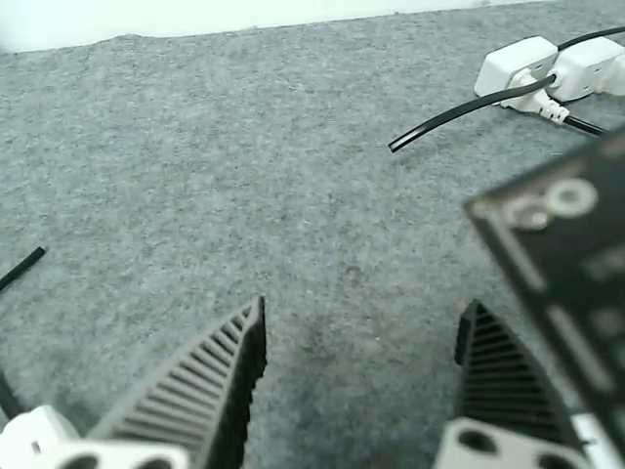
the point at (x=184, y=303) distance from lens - 0.205m.
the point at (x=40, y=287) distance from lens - 0.214m.
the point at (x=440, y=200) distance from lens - 0.242m.
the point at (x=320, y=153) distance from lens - 0.274m.
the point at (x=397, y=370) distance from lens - 0.180m.
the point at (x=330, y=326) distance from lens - 0.194m.
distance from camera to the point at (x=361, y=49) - 0.360m.
